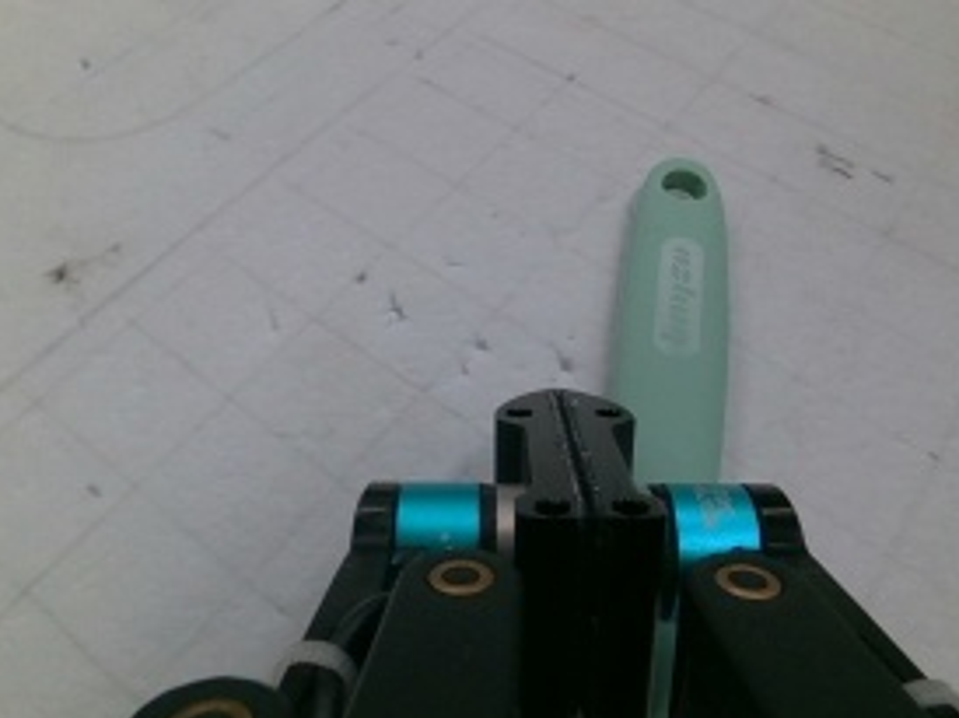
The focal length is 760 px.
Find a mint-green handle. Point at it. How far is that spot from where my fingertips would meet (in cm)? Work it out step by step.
Where the fingertips would meet: pixel (548, 470), depth ≈ 11.4 cm
Mint-green handle: pixel (670, 341), depth ≈ 12.2 cm
Forward = object depth − fingertip depth = 12.2 − 11.4 = 0.8 cm
Right of the fingertips ≈ 2.0 cm
Down from the fingertips ≈ -2.0 cm
Distance = √(forward² + right² + down²) = √(0.8² + 2.0² + (-2.0)²) = 2.9 cm
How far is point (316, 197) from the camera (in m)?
0.144
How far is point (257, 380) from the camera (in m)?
0.124
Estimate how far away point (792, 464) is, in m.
0.118
